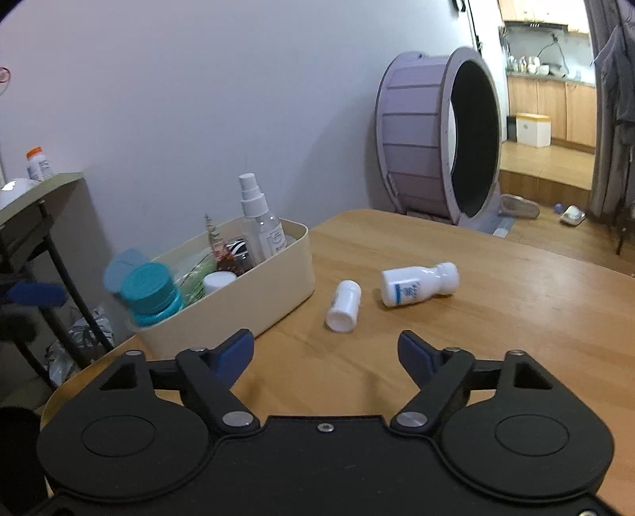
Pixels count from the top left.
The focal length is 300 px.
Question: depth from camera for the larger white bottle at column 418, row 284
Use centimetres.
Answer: I'd say 26.1 cm.

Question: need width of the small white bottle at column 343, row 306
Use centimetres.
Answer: Looks like 2.5 cm.

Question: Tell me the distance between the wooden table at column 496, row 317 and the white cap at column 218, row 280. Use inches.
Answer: roughly 9.8 in

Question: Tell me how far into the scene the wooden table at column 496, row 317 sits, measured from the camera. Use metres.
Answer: Roughly 0.237 m.

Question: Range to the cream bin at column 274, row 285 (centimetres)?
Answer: Roughly 26.5 cm from the viewpoint.

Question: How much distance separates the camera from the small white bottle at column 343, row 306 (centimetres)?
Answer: Depth: 25.7 cm.

